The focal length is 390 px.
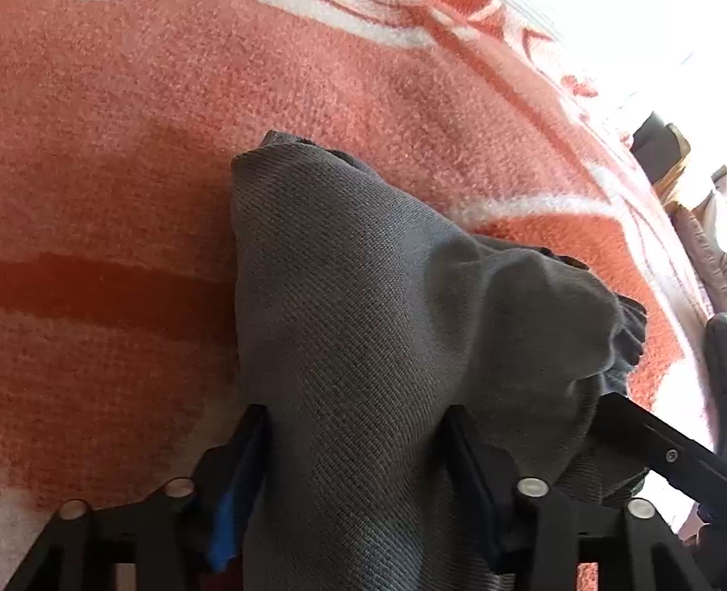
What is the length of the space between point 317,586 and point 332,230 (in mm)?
101

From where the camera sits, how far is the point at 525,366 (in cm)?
12.6

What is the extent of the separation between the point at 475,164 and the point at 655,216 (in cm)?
45.2

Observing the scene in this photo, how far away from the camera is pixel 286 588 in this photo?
8.3 centimetres

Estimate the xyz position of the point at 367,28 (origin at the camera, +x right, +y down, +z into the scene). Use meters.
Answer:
(0.005, -0.243, 0.291)

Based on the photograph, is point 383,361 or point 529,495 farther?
point 383,361

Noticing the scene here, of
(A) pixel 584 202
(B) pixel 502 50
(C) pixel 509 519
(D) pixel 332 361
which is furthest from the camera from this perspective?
(B) pixel 502 50

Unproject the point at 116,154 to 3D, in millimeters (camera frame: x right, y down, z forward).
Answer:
(-105, -62, 133)

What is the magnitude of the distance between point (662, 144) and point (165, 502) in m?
1.416

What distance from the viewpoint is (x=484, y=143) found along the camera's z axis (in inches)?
10.59

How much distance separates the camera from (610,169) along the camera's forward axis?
421mm

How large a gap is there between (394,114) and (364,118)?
0.031m

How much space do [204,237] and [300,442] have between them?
0.294 feet

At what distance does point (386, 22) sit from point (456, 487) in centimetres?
39.2

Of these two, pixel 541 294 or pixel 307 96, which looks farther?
pixel 307 96

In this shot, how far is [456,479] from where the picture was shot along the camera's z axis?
0.306 feet

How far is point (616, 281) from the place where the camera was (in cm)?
27.6

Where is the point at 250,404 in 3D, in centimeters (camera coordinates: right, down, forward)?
(-3.4, 3.3, 10.9)

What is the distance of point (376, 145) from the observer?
22.1cm

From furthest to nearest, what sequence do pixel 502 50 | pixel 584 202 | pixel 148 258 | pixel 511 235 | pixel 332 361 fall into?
pixel 502 50 > pixel 584 202 > pixel 511 235 > pixel 148 258 > pixel 332 361

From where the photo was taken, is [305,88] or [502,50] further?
[502,50]

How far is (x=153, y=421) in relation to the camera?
107 millimetres

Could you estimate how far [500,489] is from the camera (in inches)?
2.96
